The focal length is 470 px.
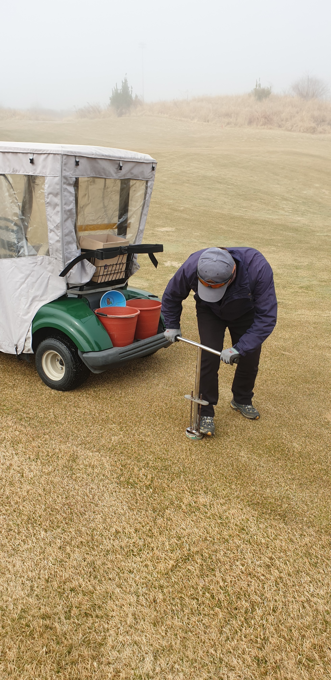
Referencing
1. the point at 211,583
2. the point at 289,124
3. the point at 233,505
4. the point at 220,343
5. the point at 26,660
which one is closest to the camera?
the point at 26,660

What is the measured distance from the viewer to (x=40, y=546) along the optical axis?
239 centimetres

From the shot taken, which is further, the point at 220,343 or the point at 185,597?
the point at 220,343

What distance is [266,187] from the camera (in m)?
18.2

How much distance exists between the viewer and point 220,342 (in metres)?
3.38

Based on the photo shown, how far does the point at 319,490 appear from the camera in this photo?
9.68ft

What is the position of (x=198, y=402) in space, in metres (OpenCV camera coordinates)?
(0.23, 0.43, 3.26)

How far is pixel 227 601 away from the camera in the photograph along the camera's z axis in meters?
2.13

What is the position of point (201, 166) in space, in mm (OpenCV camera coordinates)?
(1580, -7557, 20266)

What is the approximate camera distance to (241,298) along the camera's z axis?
10.1 feet

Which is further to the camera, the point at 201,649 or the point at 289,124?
the point at 289,124

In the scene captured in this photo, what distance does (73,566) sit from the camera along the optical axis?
228 cm

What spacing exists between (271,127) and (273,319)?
122ft

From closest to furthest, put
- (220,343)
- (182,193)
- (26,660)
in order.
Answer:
(26,660) → (220,343) → (182,193)

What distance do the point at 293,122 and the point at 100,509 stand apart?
39.1 m

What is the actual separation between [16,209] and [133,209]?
118 centimetres

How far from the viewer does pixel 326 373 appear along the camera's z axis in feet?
15.8

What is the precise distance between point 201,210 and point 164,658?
45.5 ft

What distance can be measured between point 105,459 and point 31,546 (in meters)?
0.83

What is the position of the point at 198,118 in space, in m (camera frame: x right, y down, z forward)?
(2.94, -19.83, 41.75)

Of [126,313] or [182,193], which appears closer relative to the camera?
[126,313]

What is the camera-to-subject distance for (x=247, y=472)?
121 inches

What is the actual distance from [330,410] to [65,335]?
7.75 feet
